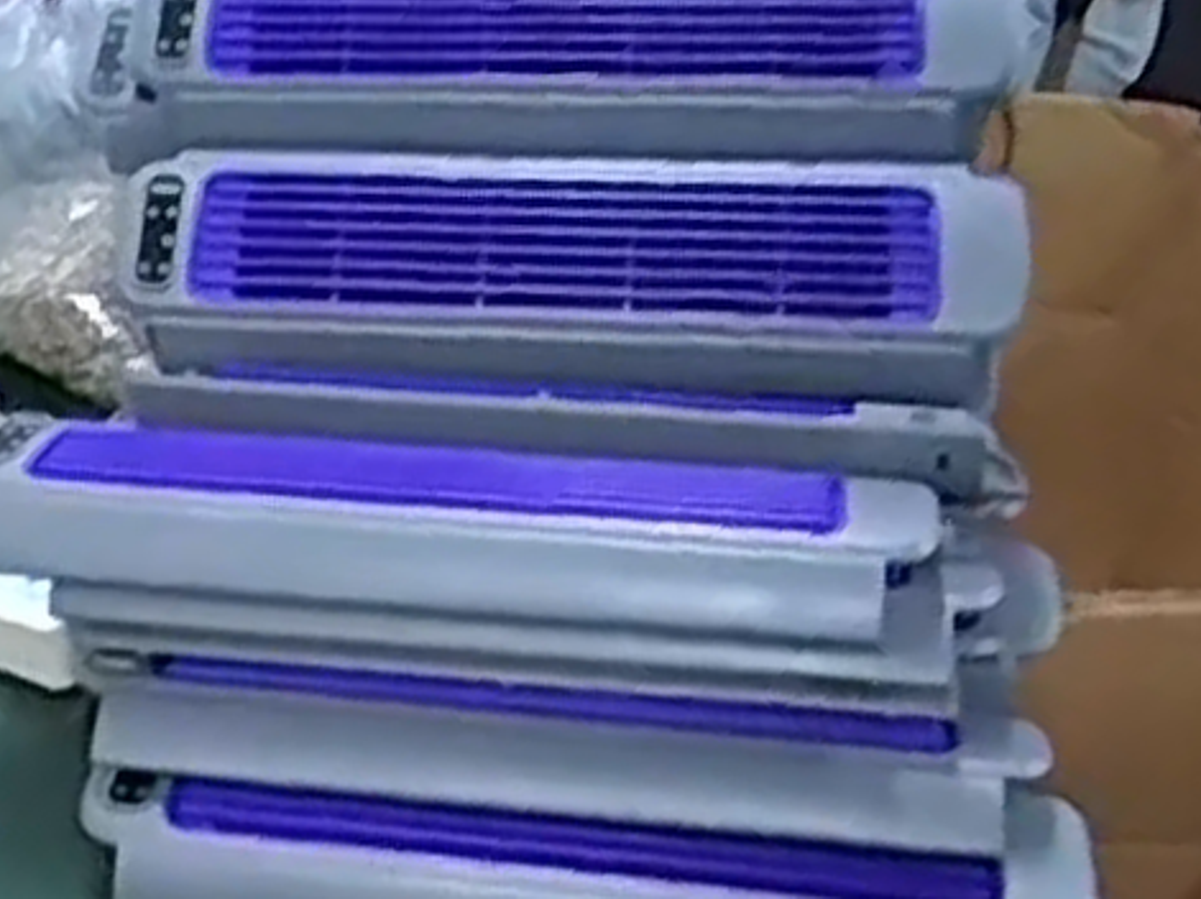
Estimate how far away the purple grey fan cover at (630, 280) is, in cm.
66.2
